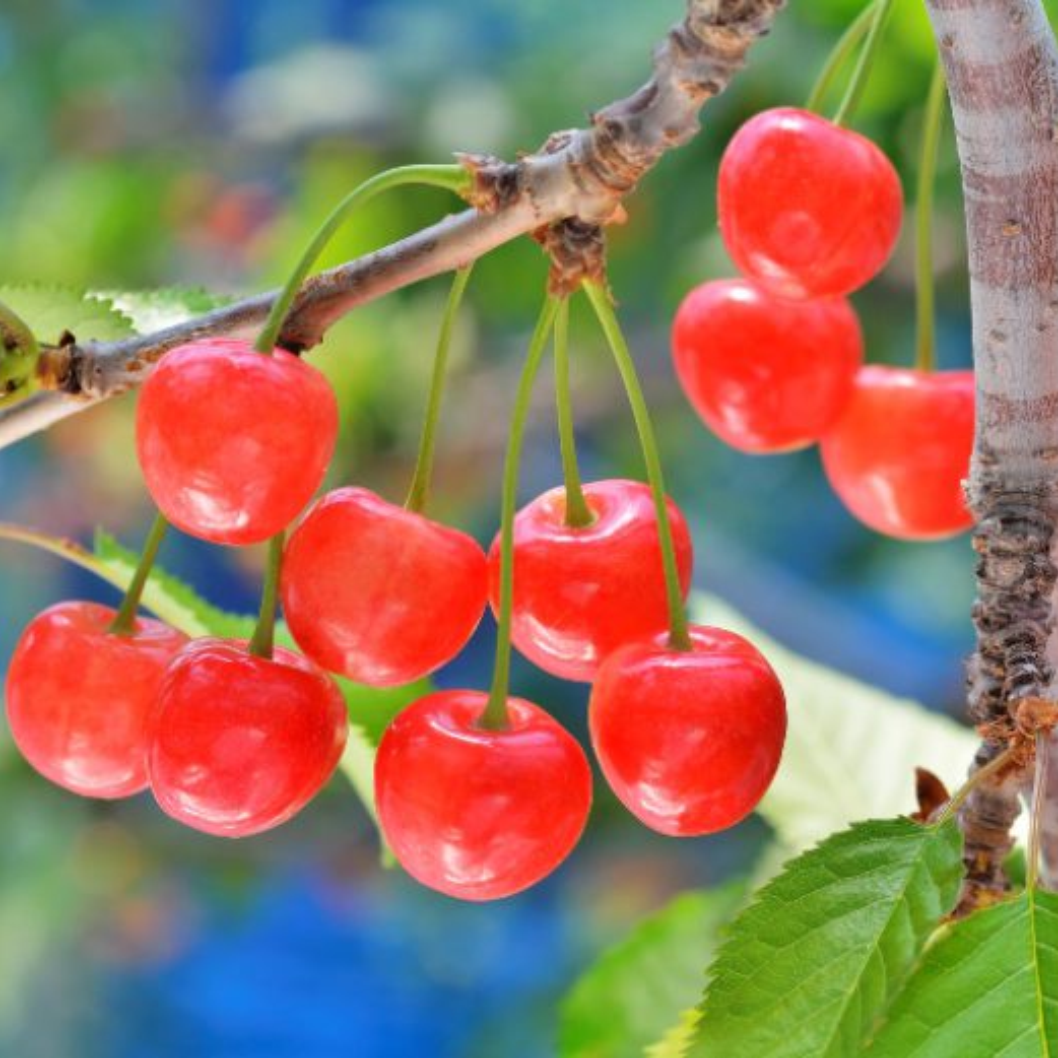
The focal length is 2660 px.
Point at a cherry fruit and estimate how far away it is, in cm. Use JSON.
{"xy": [689, 730], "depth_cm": 29.4}
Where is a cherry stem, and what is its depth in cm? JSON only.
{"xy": [506, 531], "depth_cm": 30.4}
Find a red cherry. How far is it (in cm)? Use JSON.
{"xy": [480, 795], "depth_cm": 29.7}
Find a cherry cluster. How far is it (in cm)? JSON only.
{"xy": [397, 630], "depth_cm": 29.9}
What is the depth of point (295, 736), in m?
0.305
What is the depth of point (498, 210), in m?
0.297
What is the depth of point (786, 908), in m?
0.292
